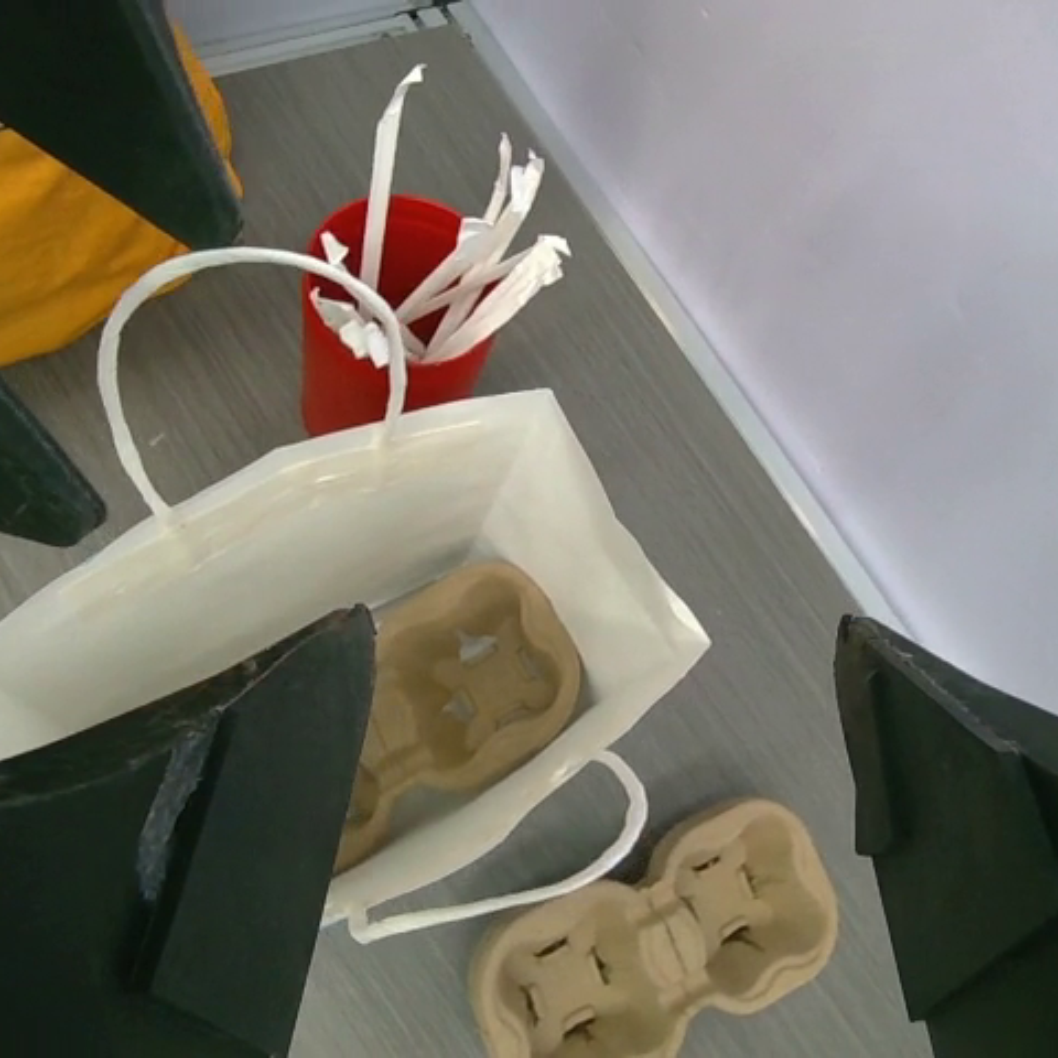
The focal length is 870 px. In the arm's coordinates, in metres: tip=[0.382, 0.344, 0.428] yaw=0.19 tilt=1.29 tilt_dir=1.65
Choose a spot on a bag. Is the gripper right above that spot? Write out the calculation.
Bag: at (366, 512)
Going straight down, the gripper lands at: (384, 799)
Error right in the image ≈ -0.031 m
Error up in the image ≈ 0.103 m
Image right, in the arm's axes = (cos(yaw), sin(yaw)) = (cos(0.19), sin(0.19)) = (0.982, 0.189)
Image up, in the arm's axes = (-sin(yaw), cos(yaw)) = (-0.189, 0.982)
Move = error right × image right + error up × image up = -0.031 × (0.982, 0.189) + 0.103 × (-0.189, 0.982) = (-0.050, 0.095) m
Target = tip + move = (0.382, 0.344) + (-0.050, 0.095) = (0.332, 0.439) m
Distance to move = √((-0.050)² + 0.095²) = 0.107 m
Lined up (within 0.02 m)? 0.107 ≥ 0.02, so no
